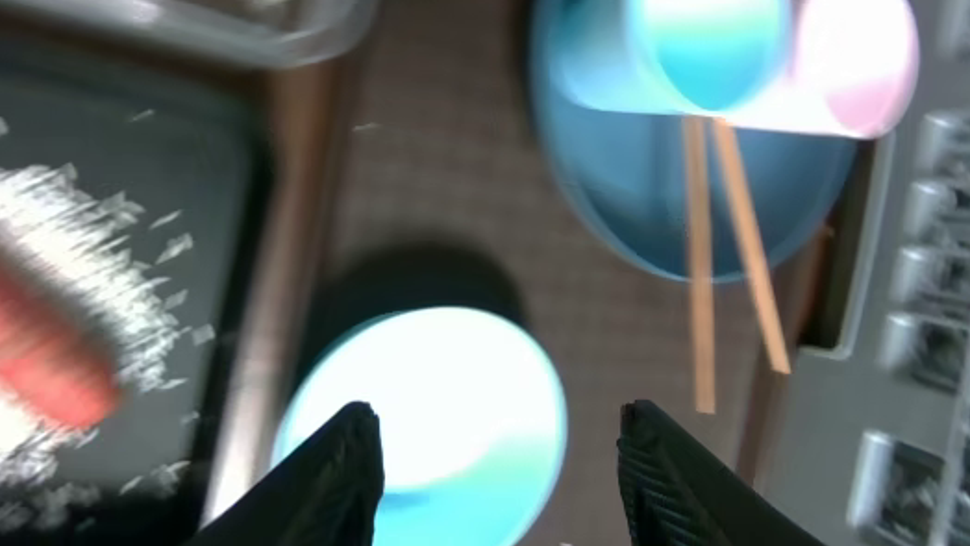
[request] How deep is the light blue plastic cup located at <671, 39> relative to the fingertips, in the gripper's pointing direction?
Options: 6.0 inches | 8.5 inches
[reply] 8.5 inches
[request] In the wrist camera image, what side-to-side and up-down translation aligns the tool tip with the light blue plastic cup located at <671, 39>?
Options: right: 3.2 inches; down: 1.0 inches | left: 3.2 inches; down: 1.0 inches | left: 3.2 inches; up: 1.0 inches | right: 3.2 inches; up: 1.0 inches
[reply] right: 3.2 inches; up: 1.0 inches
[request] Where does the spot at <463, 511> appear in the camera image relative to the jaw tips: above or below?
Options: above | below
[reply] below
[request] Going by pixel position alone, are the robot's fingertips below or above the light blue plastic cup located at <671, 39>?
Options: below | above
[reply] below
